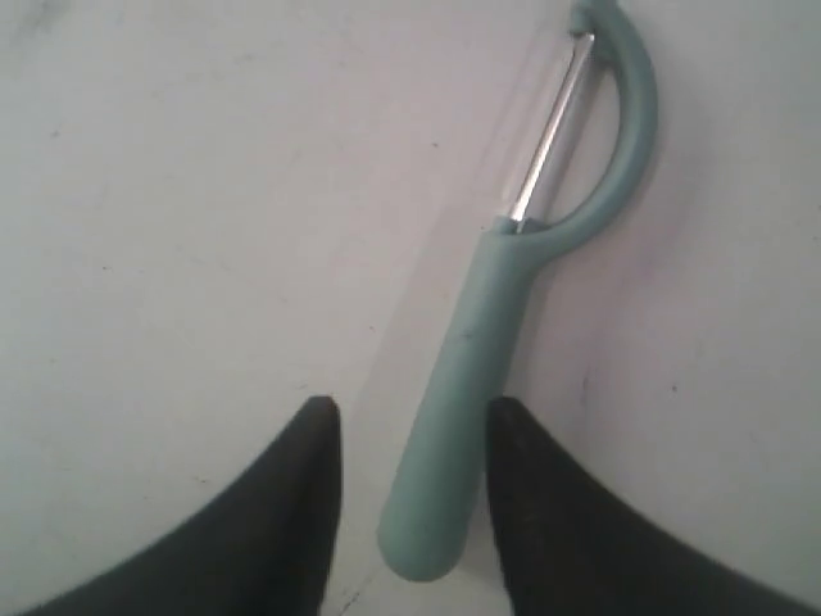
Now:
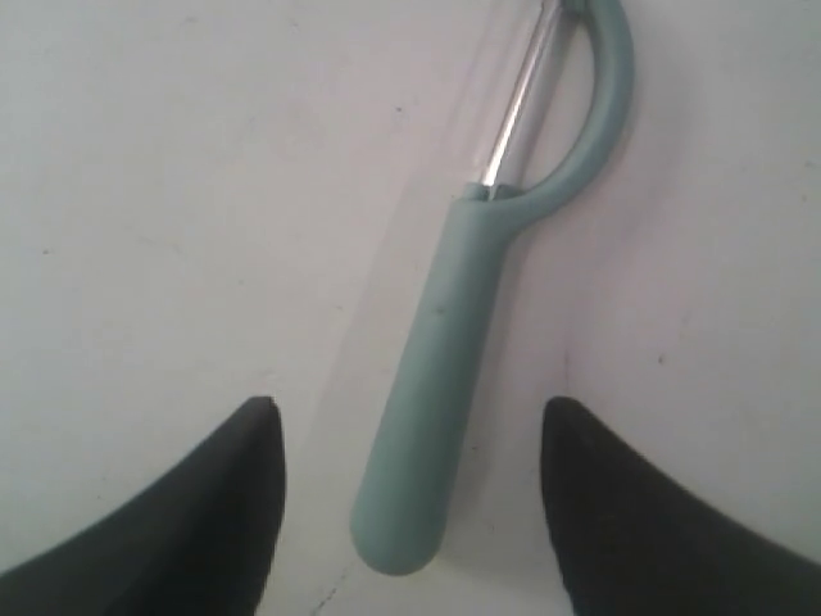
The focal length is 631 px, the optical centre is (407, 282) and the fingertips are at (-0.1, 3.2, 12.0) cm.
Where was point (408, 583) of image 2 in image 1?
[428, 589]
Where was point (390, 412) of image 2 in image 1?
[418, 428]
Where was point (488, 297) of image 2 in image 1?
[513, 324]
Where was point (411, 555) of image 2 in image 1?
[433, 562]
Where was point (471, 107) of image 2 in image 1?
[503, 145]
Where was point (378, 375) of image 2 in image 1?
[406, 394]
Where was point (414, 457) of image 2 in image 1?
[440, 471]
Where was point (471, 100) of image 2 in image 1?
[503, 139]
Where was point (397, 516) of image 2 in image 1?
[421, 525]
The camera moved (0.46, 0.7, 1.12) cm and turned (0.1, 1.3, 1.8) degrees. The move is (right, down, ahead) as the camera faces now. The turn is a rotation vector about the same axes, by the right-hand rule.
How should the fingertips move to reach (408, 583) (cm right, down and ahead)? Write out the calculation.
In image 1: (428, 589)
Lens distortion: small
Corrected for the turn = (428, 589) rotated by (-0.1, -1.3, -1.8) degrees = (423, 590)
Parallax in x = 423 - 408 = 15 px
Pixels from centre = 423 - 407 = 16 px
Depth = (focal length · move right - pixels from centre · move ahead) / parallax = (631 · 0.46 - 16 · 1.12) / 15 = (290.26 - 17.92) / 15 = 272.34 / 15 = 18.2 cm
Right of the camera = (x - centre x) · depth / focal length = (408 - 407) · 18.2 / 631 = 0.0 cm
Down from the camera = (y - centre y) · depth / focal length = (583 - 282) · 18.2 / 631 = 8.7 cm
Offset = (right, down, depth) - fingertips = (0.0, 8.7, 18.2) - (-0.1, 3.2, 12.0) = (0.1, 5.5, 6.2) cm
Between the fingers? no
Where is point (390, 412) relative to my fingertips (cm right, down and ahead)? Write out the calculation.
In image 1: (418, 428)
Lens distortion: small
Corrected for the turn = (418, 428) rotated by (-0.1, -1.3, -1.8) degrees = (408, 429)
Parallax in x = 408 - 390 = 18 px
Pixels from centre = 408 - 407 = 1 px
Depth = (focal length · move right - pixels from centre · move ahead) / parallax = (631 · 0.46 - 1 · 1.12) / 18 = (290.26 - 1.12) / 18 = 289.14 / 18 = 16.1 cm
Right of the camera = (x - centre x) · depth / focal length = (390 - 407) · 16.1 / 631 = -0.4 cm
Down from the camera = (y - centre y) · depth / focal length = (412 - 282) · 16.1 / 631 = 3.3 cm
Offset = (right, down, depth) - fingertips = (-0.4, 3.3, 16.1) - (-0.1, 3.2, 12.0) = (-0.3, 0.1, 4.1) cm
Between the fingers? no
